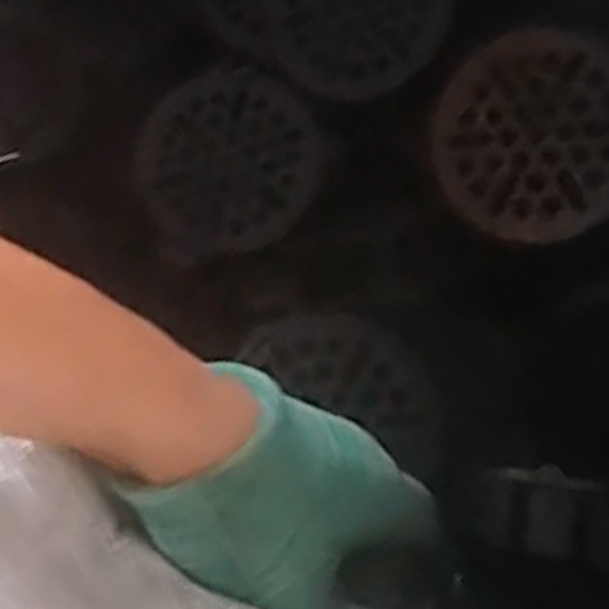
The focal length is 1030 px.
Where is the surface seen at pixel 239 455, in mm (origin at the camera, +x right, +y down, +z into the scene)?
(-21, 49, 344)

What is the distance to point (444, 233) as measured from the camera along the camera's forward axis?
2.190 feet

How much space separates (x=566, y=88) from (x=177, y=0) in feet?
0.987

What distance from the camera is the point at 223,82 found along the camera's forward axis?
748 millimetres

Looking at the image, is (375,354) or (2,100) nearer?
(375,354)

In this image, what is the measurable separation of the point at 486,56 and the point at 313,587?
0.404 m

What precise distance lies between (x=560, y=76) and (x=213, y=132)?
0.825 ft

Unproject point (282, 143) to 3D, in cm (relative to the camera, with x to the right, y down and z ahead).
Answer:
(-1.6, -11.7, 74.2)

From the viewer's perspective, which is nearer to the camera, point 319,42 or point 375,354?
point 375,354

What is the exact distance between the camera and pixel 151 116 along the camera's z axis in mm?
751

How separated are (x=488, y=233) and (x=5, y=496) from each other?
371 mm

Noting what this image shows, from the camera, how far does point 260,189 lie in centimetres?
73.9

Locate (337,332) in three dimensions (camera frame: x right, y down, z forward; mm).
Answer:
(20, 17, 636)

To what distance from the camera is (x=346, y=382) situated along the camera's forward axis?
2.069ft

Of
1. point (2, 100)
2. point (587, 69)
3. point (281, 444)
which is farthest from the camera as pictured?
point (2, 100)

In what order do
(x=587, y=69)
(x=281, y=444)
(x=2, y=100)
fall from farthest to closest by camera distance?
(x=2, y=100) > (x=587, y=69) > (x=281, y=444)

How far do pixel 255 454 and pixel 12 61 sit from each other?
1.507ft

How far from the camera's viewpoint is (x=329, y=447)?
0.369 metres

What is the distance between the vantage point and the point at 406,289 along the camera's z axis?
26.20 inches

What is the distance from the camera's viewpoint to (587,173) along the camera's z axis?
63.1 centimetres

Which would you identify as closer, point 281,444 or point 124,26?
point 281,444

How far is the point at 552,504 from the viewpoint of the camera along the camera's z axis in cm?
55.0

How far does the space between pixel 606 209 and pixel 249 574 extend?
1.193 feet
